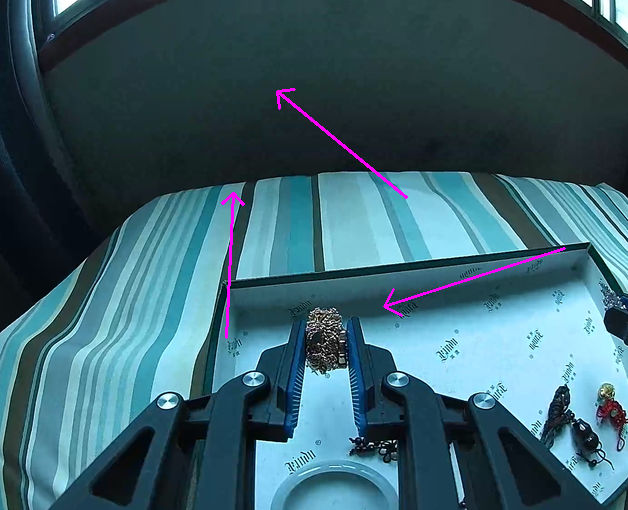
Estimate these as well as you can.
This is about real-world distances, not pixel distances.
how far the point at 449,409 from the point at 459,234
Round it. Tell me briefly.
About 22 cm, straight-line.

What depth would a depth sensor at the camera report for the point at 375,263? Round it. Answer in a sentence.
Its depth is about 23 cm.

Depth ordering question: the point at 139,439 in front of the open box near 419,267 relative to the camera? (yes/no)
Yes.

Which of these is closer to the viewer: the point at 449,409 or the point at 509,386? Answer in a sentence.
The nearer one is the point at 449,409.

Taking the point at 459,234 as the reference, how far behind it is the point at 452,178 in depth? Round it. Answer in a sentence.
It's 9 cm deeper.

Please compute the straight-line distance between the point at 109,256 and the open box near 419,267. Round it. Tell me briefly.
37 cm or so.

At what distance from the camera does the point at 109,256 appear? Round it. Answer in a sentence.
It's 31 cm away.

